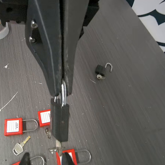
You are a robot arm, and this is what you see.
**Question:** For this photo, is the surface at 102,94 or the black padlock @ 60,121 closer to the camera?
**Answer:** Should be the black padlock @ 60,121.

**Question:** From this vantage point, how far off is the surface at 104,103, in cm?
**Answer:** It's 41.9 cm away.

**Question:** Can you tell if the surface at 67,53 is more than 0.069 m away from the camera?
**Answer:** Yes.

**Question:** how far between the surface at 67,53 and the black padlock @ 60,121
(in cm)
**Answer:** Approximately 5.2 cm.

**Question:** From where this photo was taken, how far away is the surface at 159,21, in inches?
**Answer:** 24.8 in.

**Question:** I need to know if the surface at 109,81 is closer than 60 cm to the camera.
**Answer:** Yes.

